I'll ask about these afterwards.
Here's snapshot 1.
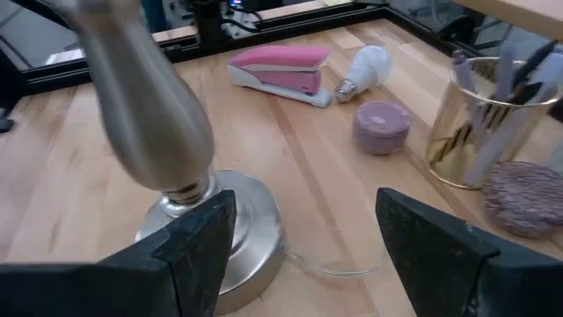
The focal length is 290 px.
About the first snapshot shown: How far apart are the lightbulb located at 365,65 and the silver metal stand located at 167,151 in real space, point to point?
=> 12.2 inches
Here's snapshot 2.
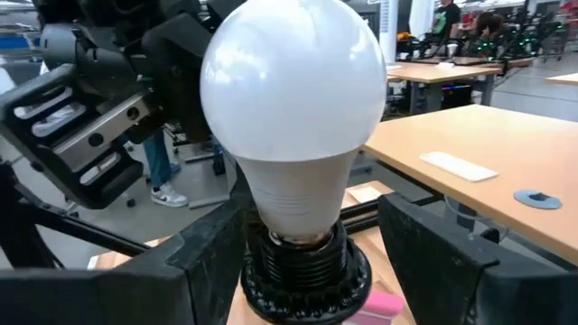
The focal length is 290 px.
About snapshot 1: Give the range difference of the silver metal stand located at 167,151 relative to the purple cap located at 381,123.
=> -6.0 inches
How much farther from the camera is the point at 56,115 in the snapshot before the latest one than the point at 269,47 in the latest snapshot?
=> 14.8 inches
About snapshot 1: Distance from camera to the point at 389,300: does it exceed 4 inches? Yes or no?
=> yes
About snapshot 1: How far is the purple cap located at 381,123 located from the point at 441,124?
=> 2.2 inches
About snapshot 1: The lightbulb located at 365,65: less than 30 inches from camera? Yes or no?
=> yes
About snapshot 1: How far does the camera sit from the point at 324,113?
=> 15.4 inches
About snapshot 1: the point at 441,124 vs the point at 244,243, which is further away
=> the point at 441,124
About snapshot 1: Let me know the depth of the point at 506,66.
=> 8.9 inches
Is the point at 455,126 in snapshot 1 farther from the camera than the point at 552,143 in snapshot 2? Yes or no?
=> no
